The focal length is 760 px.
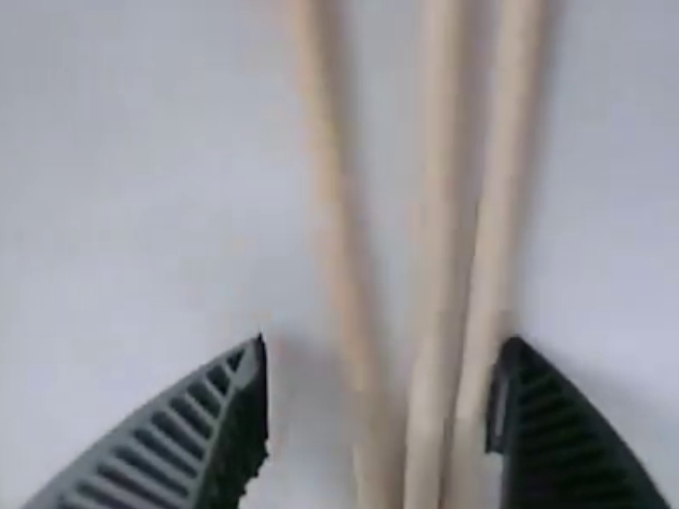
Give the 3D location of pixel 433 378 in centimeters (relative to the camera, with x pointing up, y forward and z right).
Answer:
(-2.3, 14.3, 1.8)

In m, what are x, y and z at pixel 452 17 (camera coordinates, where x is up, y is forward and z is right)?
(0.037, 0.117, 0.017)

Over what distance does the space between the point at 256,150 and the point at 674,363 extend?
78 mm

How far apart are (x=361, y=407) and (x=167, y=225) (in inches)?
2.01

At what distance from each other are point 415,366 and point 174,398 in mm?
46

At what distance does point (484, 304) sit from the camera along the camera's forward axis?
0.443 feet

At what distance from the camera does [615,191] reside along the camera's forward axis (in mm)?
124

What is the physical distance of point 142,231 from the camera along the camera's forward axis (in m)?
0.14

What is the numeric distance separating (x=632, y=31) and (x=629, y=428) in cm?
7.0

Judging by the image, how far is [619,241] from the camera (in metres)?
0.13

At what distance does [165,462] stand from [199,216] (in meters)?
0.04

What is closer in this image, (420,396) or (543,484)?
(543,484)

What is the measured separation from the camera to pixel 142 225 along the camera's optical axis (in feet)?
0.46

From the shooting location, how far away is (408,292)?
0.14 meters

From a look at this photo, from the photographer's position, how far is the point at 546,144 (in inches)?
4.83

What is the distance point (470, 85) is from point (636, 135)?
0.03 m

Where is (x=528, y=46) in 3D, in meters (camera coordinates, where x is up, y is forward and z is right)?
(0.032, 0.117, 0.029)

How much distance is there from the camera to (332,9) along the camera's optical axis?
0.391 ft

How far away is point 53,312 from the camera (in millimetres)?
150
